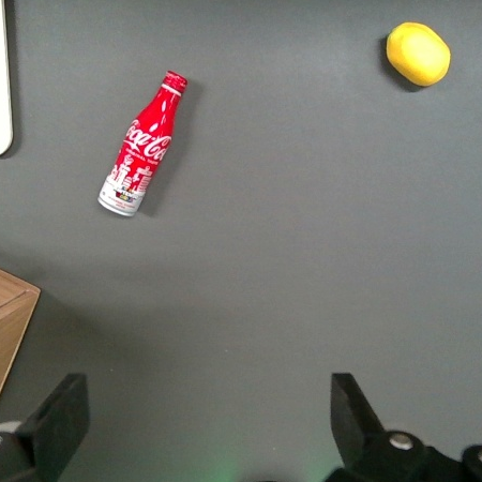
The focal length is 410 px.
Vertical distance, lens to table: 55.6 centimeters.
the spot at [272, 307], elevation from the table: 0.0 centimeters.
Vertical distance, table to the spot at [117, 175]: 5.1 centimeters.
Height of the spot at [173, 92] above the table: 3.6 centimeters.
